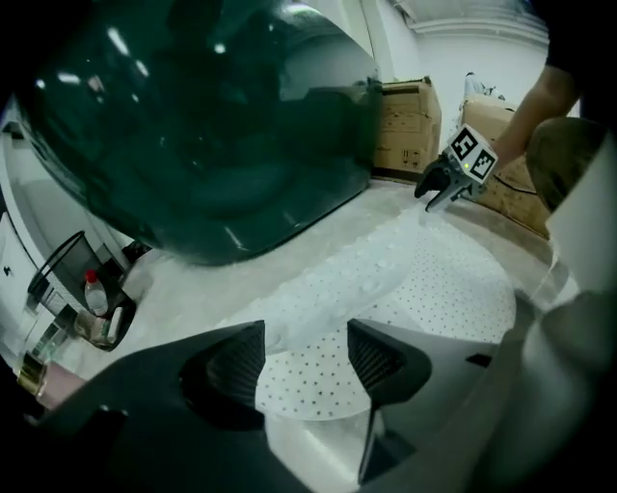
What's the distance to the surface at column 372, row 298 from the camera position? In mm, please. 216 mm.
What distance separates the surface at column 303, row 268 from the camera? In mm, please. 297 mm.
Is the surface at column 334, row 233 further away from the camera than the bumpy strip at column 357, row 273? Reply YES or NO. YES.
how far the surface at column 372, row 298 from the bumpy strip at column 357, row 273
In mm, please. 58 mm.
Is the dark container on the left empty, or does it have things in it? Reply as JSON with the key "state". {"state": "has things in it"}
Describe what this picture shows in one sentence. A gripper's black jaws point at a bumpy whitish strip lying over a white dotted surface, with a big glossy dark green object above, cardboard boxes behind, and a person holding a second gripper with black-and-white markers on the right.
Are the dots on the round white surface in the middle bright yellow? No, the dots are dark.
